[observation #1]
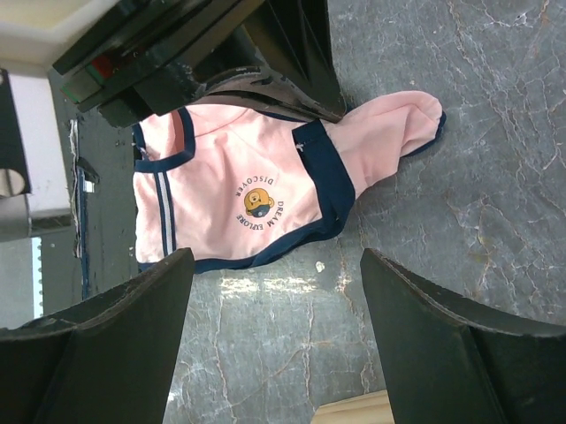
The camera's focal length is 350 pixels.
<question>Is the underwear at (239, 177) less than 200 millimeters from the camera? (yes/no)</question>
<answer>No</answer>
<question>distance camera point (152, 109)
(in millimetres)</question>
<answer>Roughly 107 millimeters</answer>
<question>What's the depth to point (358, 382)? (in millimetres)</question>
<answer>Roughly 230 millimeters</answer>
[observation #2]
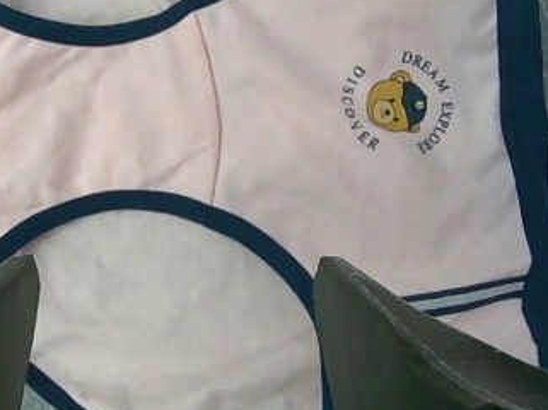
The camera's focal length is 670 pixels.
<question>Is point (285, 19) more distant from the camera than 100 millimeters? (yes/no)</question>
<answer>Yes</answer>
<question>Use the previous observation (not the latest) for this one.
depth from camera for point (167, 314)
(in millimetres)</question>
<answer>Roughly 116 millimeters</answer>
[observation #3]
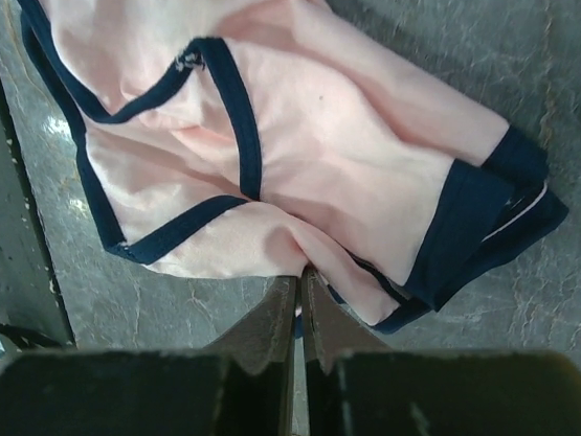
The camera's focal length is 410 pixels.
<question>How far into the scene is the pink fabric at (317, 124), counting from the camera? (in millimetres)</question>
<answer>Roughly 135 millimeters</answer>
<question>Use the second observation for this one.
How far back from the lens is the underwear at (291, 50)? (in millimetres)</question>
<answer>Roughly 253 millimeters</answer>
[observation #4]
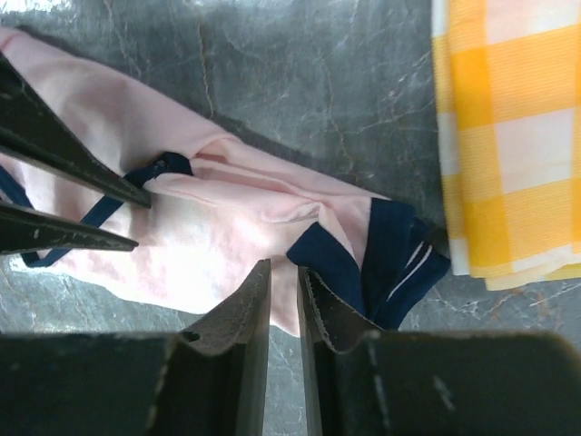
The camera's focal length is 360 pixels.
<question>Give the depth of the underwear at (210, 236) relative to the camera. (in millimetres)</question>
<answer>Roughly 158 millimeters</answer>
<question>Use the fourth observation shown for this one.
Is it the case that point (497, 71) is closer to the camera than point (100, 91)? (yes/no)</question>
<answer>Yes</answer>
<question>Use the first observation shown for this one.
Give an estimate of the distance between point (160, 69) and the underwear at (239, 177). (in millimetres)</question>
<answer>Roughly 169 millimeters</answer>
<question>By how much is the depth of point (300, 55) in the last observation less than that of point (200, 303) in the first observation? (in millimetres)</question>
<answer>136 millimeters</answer>
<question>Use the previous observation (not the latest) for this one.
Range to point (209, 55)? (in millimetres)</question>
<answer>Roughly 137 millimeters</answer>
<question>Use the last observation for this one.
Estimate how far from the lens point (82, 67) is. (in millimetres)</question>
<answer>Roughly 149 millimeters</answer>
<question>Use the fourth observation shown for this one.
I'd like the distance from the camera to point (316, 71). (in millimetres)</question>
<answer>Roughly 137 millimeters</answer>
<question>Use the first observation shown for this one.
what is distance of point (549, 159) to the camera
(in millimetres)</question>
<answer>Roughly 197 millimeters</answer>
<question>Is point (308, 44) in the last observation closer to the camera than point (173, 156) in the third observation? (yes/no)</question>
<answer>Yes</answer>
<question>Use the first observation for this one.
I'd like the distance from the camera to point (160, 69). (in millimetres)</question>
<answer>Roughly 93 millimeters</answer>
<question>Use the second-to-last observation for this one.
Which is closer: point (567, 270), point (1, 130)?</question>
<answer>Point (567, 270)</answer>
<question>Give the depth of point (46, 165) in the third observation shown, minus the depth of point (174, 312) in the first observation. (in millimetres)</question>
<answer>112 millimeters</answer>
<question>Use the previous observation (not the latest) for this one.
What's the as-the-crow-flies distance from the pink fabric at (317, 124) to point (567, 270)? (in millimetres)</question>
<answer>Roughly 104 millimeters</answer>
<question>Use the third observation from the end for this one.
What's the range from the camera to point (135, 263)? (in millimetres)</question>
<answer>Roughly 251 millimeters</answer>
